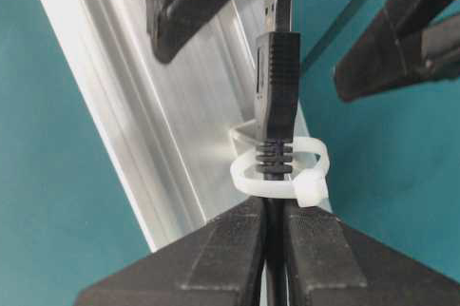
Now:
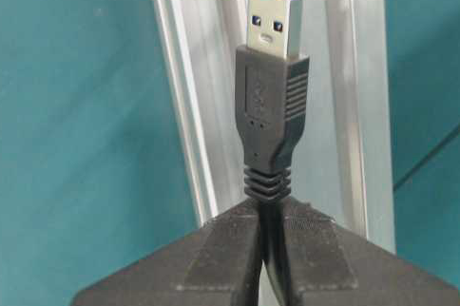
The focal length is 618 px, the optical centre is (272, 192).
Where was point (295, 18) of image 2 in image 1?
moved
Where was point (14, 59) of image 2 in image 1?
out of view
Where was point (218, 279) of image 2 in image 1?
on the gripper
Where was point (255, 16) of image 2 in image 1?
moved
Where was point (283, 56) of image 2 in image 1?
moved
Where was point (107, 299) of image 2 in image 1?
on the gripper
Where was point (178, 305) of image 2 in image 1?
on the gripper
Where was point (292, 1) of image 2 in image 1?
moved
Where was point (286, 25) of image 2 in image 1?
moved
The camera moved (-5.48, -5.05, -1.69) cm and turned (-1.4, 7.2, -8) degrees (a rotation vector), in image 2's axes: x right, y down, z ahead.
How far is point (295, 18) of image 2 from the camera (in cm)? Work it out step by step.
Same point in image 1: it moved, so can't triangulate
Estimated depth ≈ 13.1 cm
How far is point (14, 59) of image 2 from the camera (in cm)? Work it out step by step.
Same point in image 1: out of view, so can't triangulate
Estimated depth ≈ 17.2 cm
